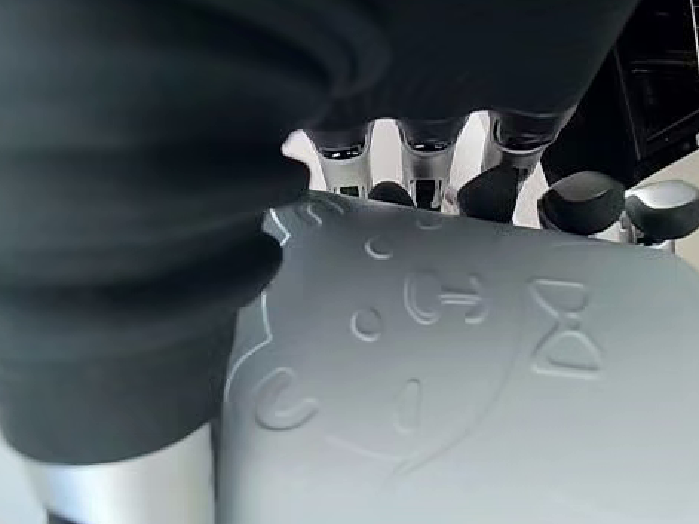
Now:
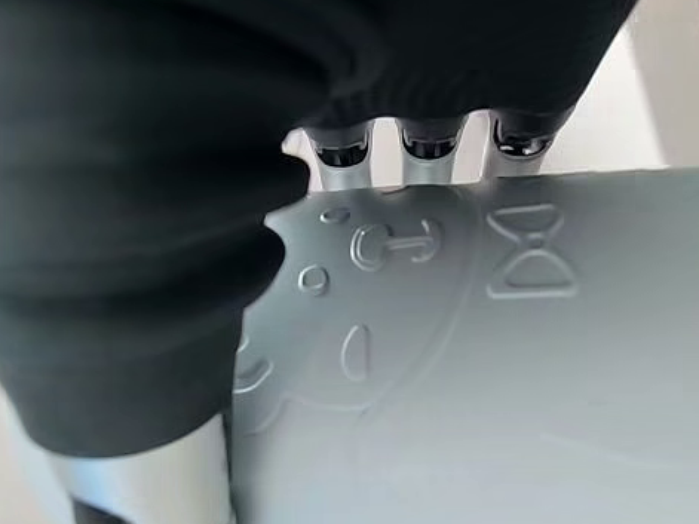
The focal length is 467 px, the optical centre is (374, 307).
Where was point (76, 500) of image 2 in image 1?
on the gripper
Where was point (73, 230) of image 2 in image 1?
on the gripper
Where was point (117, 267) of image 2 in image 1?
on the gripper
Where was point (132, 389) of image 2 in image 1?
on the gripper
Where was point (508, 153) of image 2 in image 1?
on the gripper
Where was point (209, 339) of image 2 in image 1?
on the gripper
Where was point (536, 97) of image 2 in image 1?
on the gripper
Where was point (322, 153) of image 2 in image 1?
on the gripper
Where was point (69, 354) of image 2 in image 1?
on the gripper
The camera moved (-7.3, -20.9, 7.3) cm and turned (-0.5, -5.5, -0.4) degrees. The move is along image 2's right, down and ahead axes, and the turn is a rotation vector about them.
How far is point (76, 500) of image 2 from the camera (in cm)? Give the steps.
Same point in image 1: it moves with the camera, so can't triangulate
Estimated depth ~ 6.7 cm
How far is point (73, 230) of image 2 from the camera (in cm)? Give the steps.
Same point in image 1: it moves with the camera, so can't triangulate
Estimated depth ~ 4.5 cm
